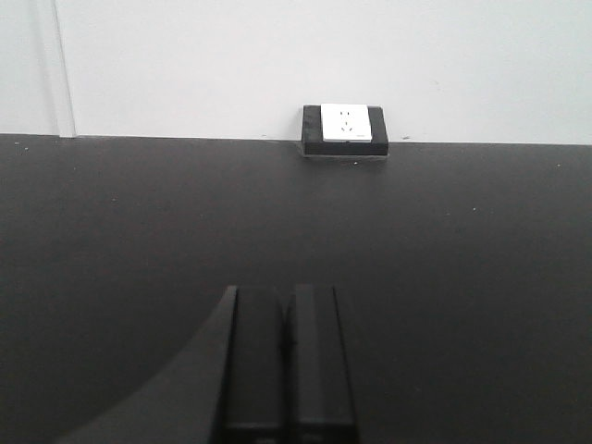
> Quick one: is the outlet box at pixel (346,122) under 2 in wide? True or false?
false
